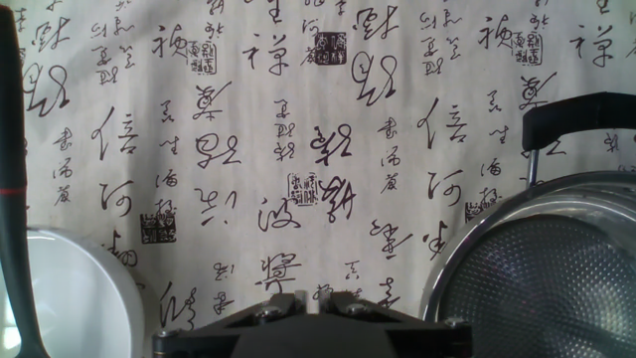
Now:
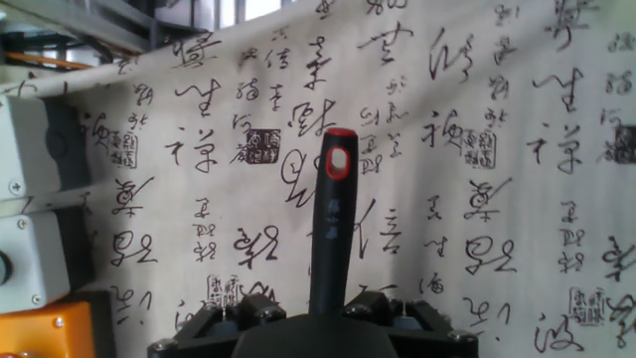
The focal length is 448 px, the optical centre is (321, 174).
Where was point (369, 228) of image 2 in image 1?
[109, 132]
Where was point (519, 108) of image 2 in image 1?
[233, 21]
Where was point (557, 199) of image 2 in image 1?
[271, 98]
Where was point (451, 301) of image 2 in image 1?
[184, 192]
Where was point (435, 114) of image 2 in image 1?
[162, 28]
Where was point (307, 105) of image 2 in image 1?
[48, 24]
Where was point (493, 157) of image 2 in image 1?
[214, 64]
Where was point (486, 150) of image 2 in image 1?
[208, 58]
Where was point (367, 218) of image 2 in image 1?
[107, 123]
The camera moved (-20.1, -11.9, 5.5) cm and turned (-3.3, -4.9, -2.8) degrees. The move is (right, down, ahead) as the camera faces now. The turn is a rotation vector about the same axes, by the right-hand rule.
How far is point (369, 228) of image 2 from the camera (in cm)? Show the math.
Match in image 1: (109, 132)
Lens distortion: small
With the camera's turn undone = (109, 132) rotated by (3.3, 4.9, 2.8) degrees = (156, 99)
Disparity in x = 156 − 369 = -213 px
Pixels from centre = 156 − 321 = -165 px
Depth = (focal length × move right − pixels from centre × move ahead) ÷ disparity = (448 × (-20.1) − (-165) × 5.5) ÷ (-213) = (-9004.8 − (-907.5)) ÷ (-213) = -8097.3 ÷ (-213) = 38.0 cm
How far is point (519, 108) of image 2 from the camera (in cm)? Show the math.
Match in image 1: (233, 21)
Lens distortion: small
With the camera's turn undone = (233, 21) rotated by (3.3, 4.9, 2.8) degrees = (279, -10)
Disparity in x = 279 − 519 = -240 px
Pixels from centre = 279 − 321 = -42 px
Depth = (focal length × move right − pixels from centre × move ahead) ÷ disparity = (448 × (-20.1) − (-42) × 5.5) ÷ (-240) = (-9004.8 − (-231)) ÷ (-240) = -8773.8 ÷ (-240) = 36.6 cm
